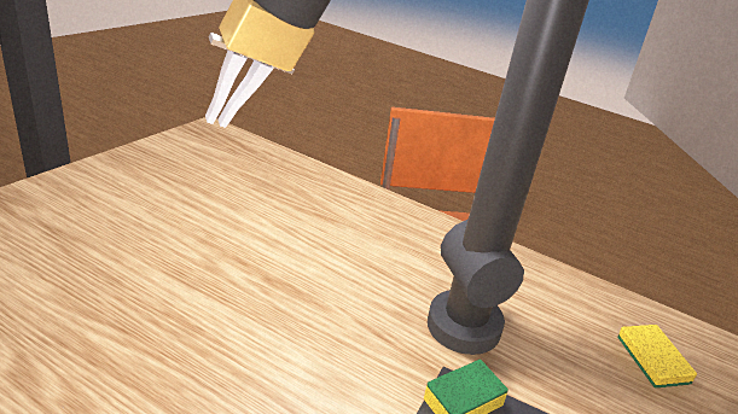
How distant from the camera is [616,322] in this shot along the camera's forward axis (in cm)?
97.8

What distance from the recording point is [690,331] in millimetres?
978

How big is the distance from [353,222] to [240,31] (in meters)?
0.654

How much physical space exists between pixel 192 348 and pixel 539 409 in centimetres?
49.8

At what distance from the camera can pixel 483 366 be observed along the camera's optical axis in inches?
32.15

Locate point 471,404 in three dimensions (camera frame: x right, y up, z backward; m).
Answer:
(0.137, -0.262, -0.757)

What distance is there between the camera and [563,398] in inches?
32.38

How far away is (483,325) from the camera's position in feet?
2.913

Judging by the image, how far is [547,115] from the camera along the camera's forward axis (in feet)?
2.303

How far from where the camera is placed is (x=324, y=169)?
1333mm

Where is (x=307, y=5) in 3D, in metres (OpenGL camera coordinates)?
(-0.056, 0.185, -0.524)

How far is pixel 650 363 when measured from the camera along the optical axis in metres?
0.865

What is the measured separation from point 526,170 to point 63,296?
703mm

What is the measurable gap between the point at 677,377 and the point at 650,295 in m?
1.926

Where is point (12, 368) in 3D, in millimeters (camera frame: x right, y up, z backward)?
(-452, -206, -786)

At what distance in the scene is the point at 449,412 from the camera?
74.5cm
